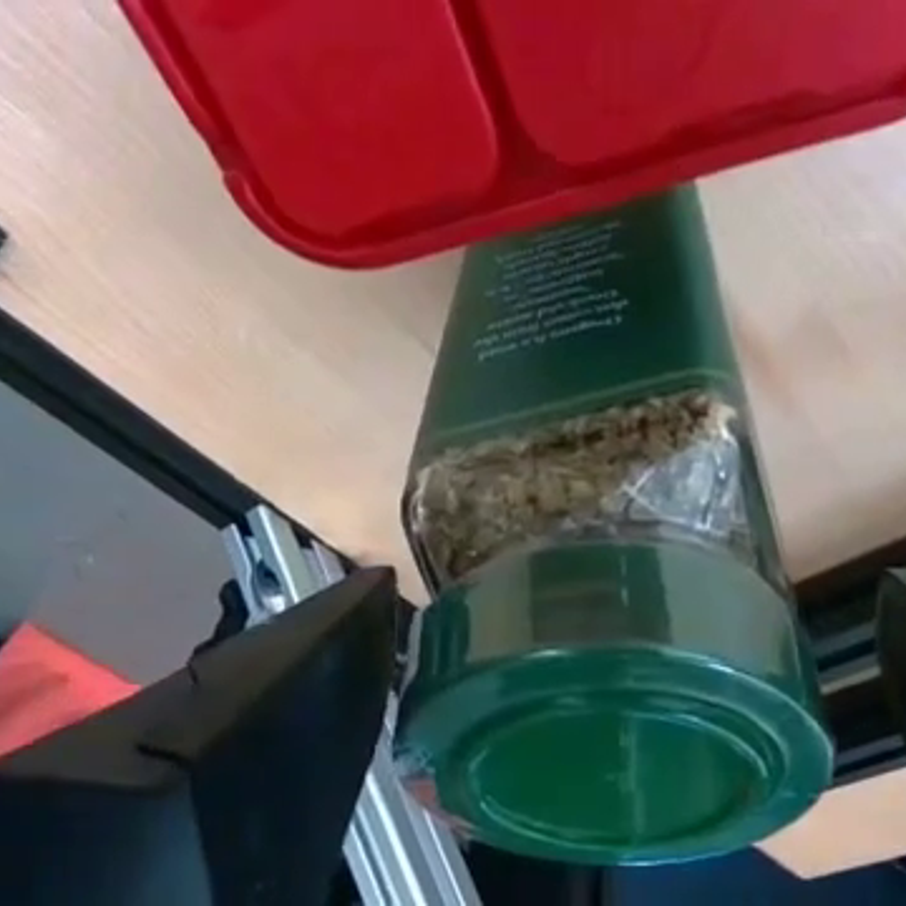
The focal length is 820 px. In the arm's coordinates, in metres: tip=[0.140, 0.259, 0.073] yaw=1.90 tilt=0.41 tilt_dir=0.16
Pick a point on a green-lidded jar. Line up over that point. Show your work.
Green-lidded jar: pixel (615, 741)
Where the gripper would land: (637, 597)
Error right in the image ~ -0.002 m
Error up in the image ~ 0.015 m (measured in the arm's xy plane; from this camera angle, the point appears below the landing spot)
Image right, in the arm's axes = (cos(yaw), sin(yaw)) = (cos(1.90), sin(1.90)) = (-0.323, 0.946)
Image up, in the arm's axes = (-sin(yaw), cos(yaw)) = (-0.946, -0.323)
Move = error right * image right + error up * image up = -0.002 * (-0.323, 0.946) + 0.015 * (-0.946, -0.323) = (-0.014, -0.007) m
Goal = tip + move = (0.140, 0.259) + (-0.014, -0.007) = (0.126, 0.252) m
Length of the move = sqrt((-0.014)**2 + (-0.007)**2) = 0.016 m
Lined up already (within 0.02 m)? 0.016 < 0.02, so yes
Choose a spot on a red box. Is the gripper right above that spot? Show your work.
Red box: pixel (419, 124)
Where the gripper would land: (637, 597)
Error right in the image ~ -0.022 m
Error up in the image ~ 0.063 m
Image right, in the arm's axes = (cos(yaw), sin(yaw)) = (cos(1.90), sin(1.90)) = (-0.323, 0.946)
Image up, in the arm's axes = (-sin(yaw), cos(yaw)) = (-0.946, -0.323)
Move = error right * image right + error up * image up = -0.022 * (-0.323, 0.946) + 0.063 * (-0.946, -0.323) = (-0.052, -0.041) m
Goal = tip + move = (0.140, 0.259) + (-0.052, -0.041) = (0.088, 0.218) m
Length of the move = sqrt((-0.052)**2 + (-0.041)**2) = 0.066 m
Lined up (within 0.02 m)? 0.066 >= 0.02, so no
